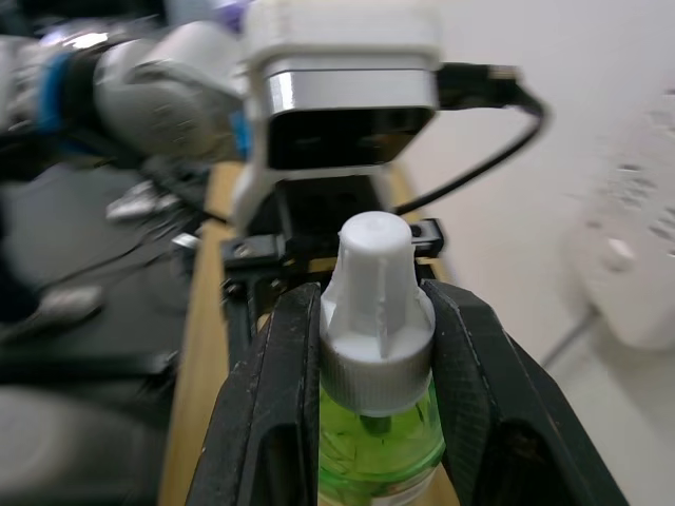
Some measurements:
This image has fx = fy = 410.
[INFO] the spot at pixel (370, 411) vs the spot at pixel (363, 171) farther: the spot at pixel (363, 171)
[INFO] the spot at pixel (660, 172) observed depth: 8 inches
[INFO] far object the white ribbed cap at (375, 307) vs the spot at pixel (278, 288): the spot at pixel (278, 288)
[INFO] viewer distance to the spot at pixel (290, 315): 3 inches
